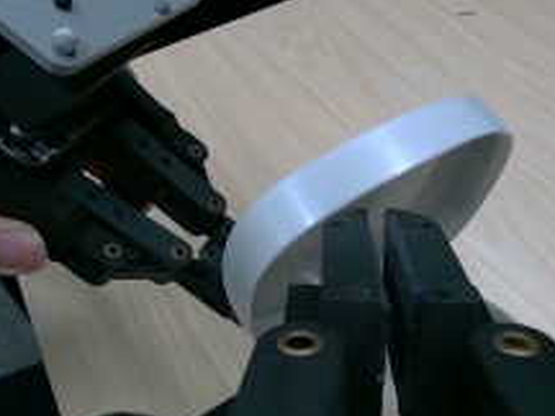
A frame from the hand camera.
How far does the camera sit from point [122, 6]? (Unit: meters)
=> Estimated at 0.161m.
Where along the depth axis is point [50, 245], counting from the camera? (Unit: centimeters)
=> 18.7cm.
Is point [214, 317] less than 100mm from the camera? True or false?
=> False.
